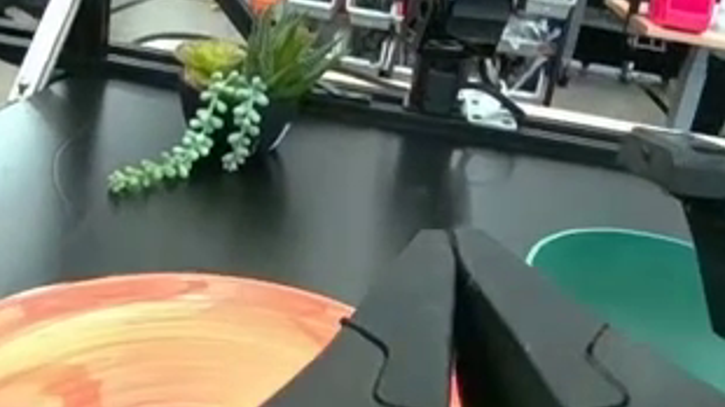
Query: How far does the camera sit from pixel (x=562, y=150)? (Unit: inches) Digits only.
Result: 29.7
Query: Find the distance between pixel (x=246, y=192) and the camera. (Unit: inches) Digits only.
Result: 22.3
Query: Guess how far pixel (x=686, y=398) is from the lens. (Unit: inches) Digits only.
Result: 2.4
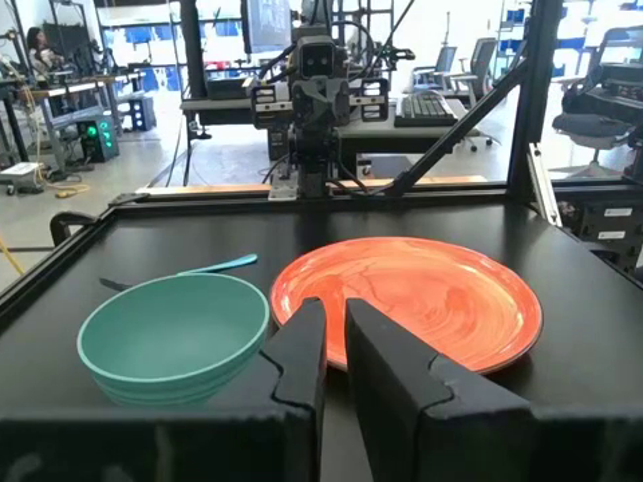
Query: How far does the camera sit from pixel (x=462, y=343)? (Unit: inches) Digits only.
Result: 15.4
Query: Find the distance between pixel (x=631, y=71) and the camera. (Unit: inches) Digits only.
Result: 30.6
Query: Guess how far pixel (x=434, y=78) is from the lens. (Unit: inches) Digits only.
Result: 181.0
